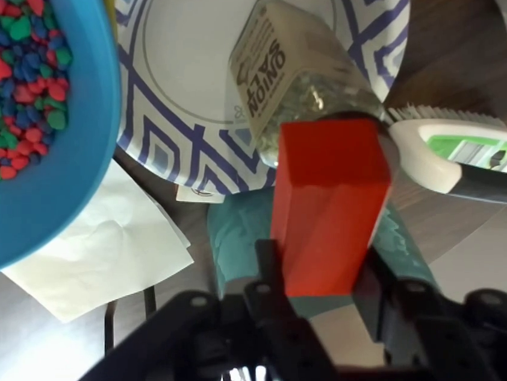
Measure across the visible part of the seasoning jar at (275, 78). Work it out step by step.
Actual size ≈ 5.1 cm
Edge pixels: (238, 94), (344, 50)
Apparent size = √((344 − 238)² + (94 − 50)²) = 115 px
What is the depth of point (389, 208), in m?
0.290
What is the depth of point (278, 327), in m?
0.101
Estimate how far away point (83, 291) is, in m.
0.337
